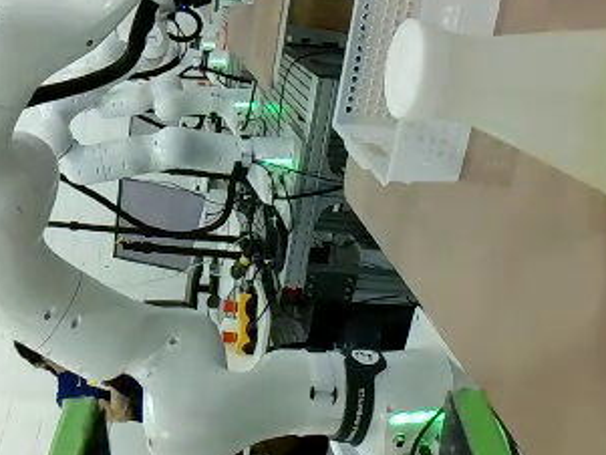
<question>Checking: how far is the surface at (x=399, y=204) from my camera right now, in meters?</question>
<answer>0.822 meters</answer>
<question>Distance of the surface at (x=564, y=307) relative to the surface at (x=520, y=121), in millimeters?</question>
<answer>233 millimeters</answer>
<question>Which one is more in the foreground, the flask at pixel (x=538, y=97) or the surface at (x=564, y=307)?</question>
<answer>the flask at pixel (x=538, y=97)</answer>
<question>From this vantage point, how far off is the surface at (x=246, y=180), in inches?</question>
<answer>84.6 inches</answer>
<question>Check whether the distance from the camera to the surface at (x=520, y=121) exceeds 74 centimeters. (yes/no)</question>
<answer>no</answer>
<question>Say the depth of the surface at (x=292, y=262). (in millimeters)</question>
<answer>2060 millimeters</answer>
